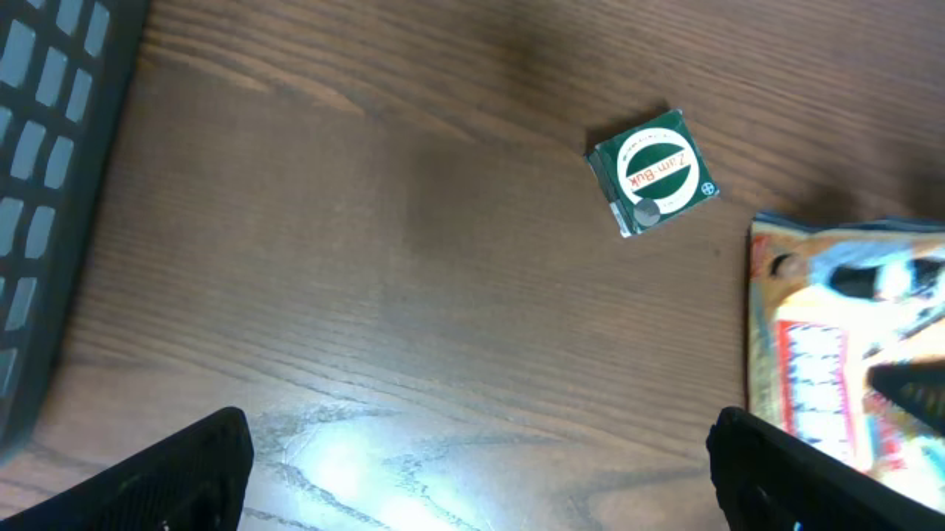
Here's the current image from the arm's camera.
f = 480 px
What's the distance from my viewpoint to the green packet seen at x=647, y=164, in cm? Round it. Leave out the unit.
31
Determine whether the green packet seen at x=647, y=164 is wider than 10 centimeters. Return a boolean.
false
